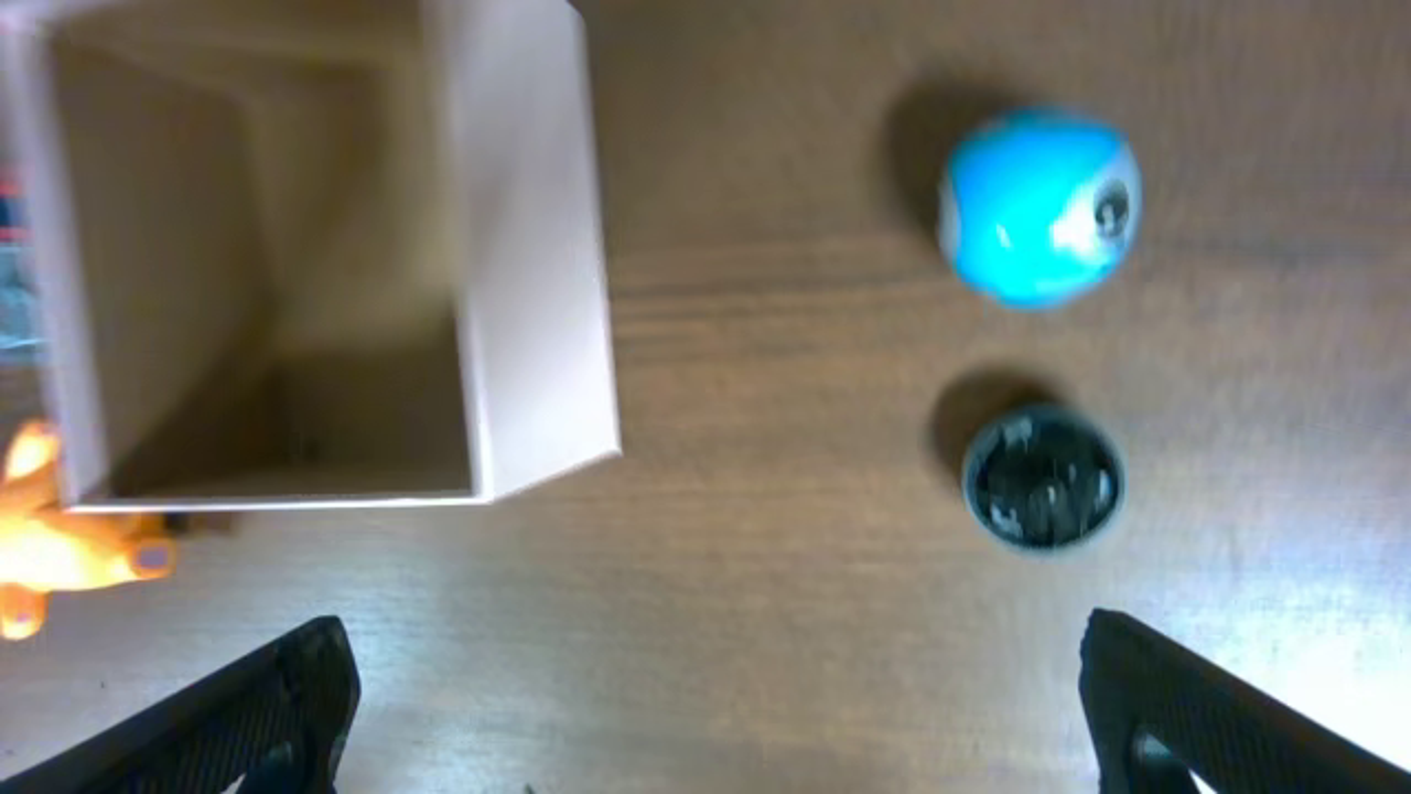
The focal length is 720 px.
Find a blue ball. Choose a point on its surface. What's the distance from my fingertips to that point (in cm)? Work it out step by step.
Where the fingertips would meet: pixel (697, 657), depth ≈ 9.5 cm
Blue ball: pixel (1041, 186), depth ≈ 20.8 cm
Ahead = object depth − fingertip depth = 20.8 − 9.5 = 11.3 cm
Right of the fingertips ≈ 10.0 cm
Down from the fingertips ≈ -9.6 cm
Straight-line distance = √(ahead² + right² + down²) = √(11.3² + 10.0² + (-9.6)²) = 17.9 cm
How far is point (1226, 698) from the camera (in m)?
0.069
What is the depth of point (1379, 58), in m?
0.231
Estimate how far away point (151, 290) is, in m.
0.306
